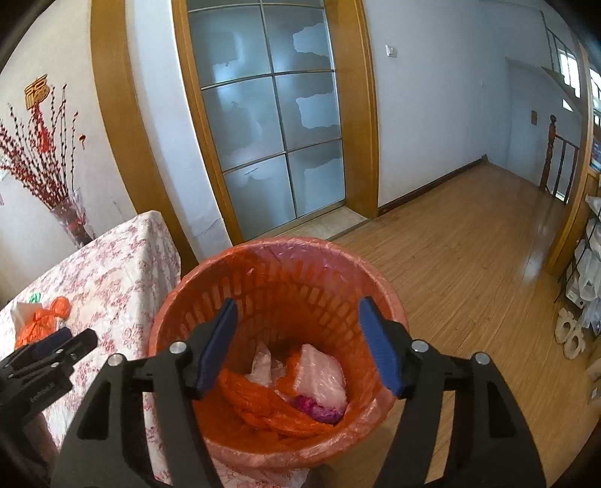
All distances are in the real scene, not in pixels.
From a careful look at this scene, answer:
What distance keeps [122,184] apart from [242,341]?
836 millimetres

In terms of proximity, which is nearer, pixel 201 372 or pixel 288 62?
pixel 201 372

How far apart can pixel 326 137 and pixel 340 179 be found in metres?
0.365

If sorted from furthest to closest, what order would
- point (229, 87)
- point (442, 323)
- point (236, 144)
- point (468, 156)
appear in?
point (468, 156) → point (236, 144) → point (229, 87) → point (442, 323)

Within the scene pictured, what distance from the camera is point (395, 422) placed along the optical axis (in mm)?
615

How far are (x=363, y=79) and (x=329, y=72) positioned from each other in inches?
11.45

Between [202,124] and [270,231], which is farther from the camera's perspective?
[270,231]

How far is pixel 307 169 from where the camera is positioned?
1.524m

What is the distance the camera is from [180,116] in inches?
28.89

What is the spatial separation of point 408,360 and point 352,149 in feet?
5.260

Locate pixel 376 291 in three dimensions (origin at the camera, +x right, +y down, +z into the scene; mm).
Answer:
(84, 51, 239)

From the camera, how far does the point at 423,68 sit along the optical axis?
3.928 feet

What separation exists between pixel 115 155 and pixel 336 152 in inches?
55.00

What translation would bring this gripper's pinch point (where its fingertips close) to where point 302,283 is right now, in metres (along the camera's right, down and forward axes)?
(0.004, 0.023, 0.223)

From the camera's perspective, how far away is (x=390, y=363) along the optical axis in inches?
2.65

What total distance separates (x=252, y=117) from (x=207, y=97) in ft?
0.964

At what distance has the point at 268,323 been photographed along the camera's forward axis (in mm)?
389

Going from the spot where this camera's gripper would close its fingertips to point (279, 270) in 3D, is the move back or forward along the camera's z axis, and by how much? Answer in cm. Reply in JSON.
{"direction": "forward", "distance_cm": 21.4}

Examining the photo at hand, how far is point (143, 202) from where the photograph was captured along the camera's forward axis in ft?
2.642

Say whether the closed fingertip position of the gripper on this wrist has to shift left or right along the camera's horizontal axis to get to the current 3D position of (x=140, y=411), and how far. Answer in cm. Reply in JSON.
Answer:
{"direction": "left", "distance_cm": 5.4}

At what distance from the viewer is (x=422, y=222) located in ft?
5.110

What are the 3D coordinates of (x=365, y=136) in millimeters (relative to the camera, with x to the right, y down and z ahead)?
(422, -694, 1312)

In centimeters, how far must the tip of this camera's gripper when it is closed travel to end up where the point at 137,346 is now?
20.7

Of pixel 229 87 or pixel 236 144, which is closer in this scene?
pixel 229 87

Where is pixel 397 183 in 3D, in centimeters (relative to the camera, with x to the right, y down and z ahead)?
(77.0, -48.1, 164.3)

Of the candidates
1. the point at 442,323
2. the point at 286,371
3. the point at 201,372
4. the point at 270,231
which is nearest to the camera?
the point at 201,372

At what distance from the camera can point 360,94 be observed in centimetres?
116.0
